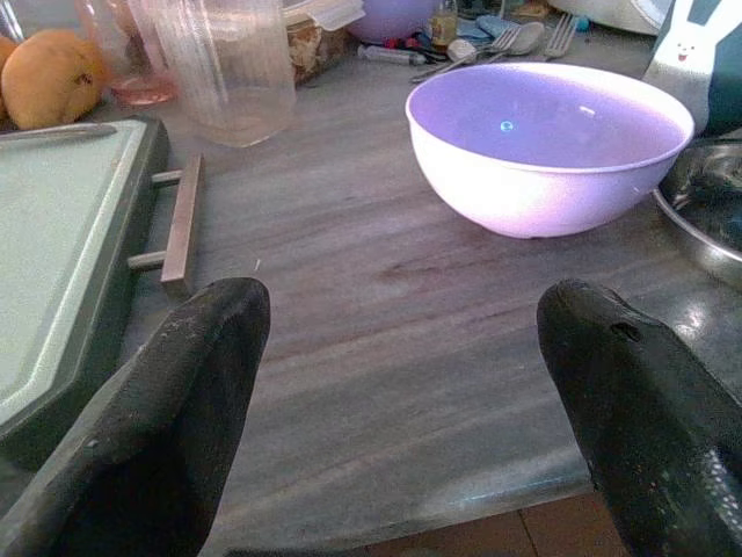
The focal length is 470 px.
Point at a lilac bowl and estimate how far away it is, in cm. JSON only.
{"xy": [535, 150], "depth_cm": 28.2}
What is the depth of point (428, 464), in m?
0.166
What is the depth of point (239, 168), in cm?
32.6
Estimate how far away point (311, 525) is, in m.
0.153
